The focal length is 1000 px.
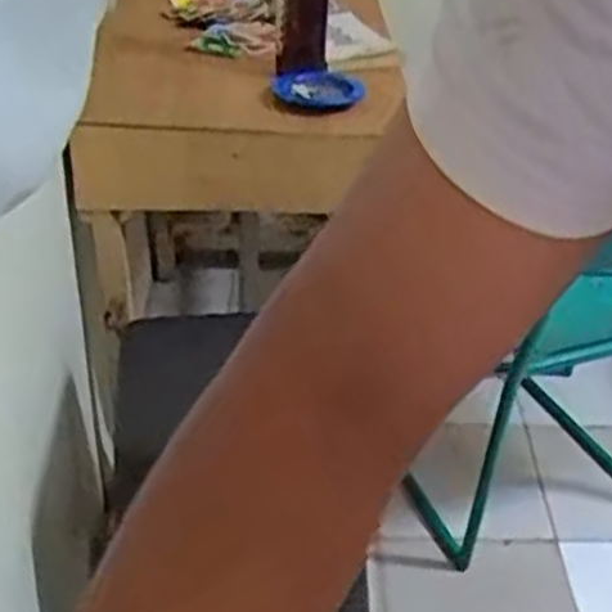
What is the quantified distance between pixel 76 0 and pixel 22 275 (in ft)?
1.542

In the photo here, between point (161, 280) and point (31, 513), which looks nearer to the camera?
point (31, 513)

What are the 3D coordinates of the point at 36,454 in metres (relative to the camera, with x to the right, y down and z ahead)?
(-0.378, 0.209, 1.430)

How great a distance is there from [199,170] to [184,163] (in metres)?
0.027

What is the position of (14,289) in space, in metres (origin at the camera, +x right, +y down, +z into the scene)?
(-0.354, -0.020, 1.240)

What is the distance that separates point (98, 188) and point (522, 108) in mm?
1051

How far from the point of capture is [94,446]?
1539 mm

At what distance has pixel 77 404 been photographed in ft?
4.796

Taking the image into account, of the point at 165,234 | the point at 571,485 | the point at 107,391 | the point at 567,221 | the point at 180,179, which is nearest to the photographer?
the point at 567,221

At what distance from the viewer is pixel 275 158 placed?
1.387m

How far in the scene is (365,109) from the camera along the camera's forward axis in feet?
4.591

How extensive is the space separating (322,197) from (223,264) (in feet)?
2.848

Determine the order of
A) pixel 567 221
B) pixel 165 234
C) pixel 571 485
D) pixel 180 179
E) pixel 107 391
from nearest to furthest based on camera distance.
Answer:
pixel 567 221
pixel 180 179
pixel 107 391
pixel 571 485
pixel 165 234

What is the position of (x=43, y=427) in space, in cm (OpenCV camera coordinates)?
(-36.8, 17.0, 142.6)

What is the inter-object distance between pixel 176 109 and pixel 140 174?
10.3 centimetres

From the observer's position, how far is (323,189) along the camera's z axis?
4.757 ft

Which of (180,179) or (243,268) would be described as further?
(243,268)

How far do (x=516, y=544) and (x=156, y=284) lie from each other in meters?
0.998

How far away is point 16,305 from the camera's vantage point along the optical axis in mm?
1259

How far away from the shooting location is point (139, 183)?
131.0 cm

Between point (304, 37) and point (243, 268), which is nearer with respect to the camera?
point (304, 37)

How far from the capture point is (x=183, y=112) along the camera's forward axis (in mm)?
1339

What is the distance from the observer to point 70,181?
1.246m
